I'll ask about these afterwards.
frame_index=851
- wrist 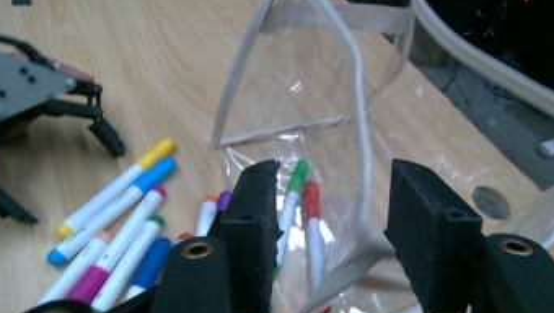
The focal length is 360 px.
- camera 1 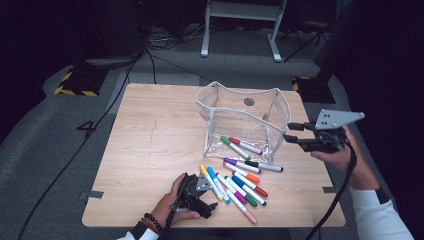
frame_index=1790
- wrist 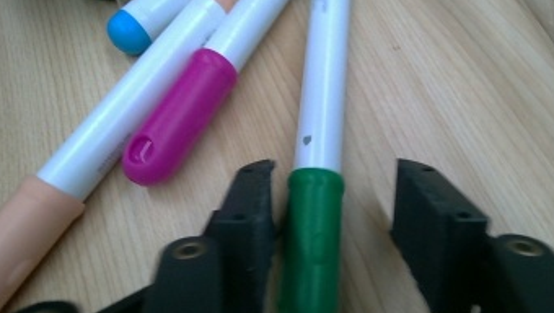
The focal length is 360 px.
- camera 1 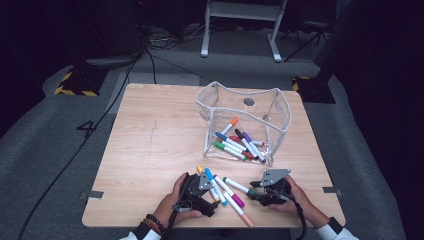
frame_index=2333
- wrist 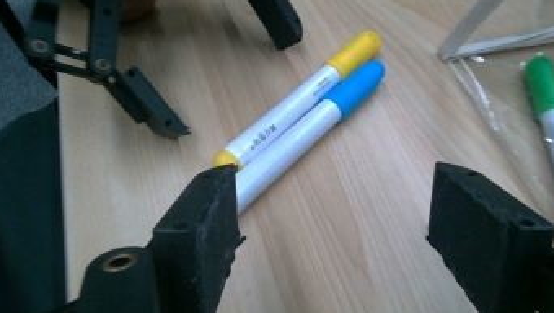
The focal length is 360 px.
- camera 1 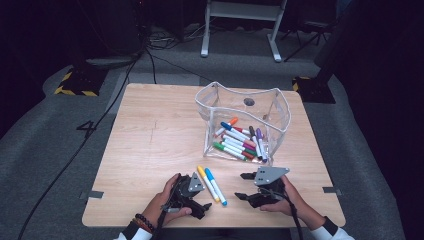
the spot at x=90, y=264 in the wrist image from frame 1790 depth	108 millimetres
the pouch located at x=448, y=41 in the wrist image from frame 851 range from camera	239 millimetres
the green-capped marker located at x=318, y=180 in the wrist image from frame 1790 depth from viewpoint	101 millimetres
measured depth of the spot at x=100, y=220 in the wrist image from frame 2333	170 millimetres
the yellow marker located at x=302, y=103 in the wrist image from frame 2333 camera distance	191 millimetres
